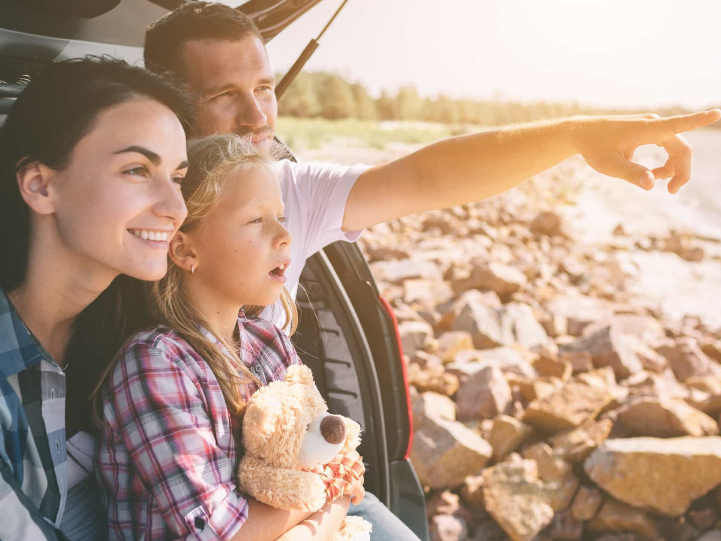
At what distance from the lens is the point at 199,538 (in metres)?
1.29

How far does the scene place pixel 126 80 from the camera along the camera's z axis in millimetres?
1465

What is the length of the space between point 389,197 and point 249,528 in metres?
1.04

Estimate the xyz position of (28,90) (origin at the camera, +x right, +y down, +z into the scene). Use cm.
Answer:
(-68, -37, 140)

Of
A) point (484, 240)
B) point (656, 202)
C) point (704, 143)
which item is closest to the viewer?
point (484, 240)

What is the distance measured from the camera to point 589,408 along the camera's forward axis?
3.57 m

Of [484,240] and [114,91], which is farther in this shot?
[484,240]

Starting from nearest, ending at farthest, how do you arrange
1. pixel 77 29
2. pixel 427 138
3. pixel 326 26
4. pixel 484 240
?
pixel 77 29
pixel 326 26
pixel 484 240
pixel 427 138

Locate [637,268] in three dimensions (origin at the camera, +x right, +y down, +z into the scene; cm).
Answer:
(361, -3, 879)

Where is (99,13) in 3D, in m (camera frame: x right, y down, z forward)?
(-0.67, -0.66, 1.75)

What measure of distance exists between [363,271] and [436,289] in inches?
147

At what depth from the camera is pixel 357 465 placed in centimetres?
164

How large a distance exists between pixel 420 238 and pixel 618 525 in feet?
20.2

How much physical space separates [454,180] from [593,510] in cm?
195

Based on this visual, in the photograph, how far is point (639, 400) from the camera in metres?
3.45

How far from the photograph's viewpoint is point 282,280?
1646 mm

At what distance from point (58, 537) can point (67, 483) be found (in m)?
0.21

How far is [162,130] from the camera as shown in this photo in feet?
4.70

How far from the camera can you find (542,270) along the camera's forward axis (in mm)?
7316

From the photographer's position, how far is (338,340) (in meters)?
2.40

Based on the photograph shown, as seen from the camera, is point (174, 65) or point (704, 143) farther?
point (704, 143)

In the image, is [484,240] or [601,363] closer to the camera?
[601,363]

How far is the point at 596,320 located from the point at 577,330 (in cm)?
17
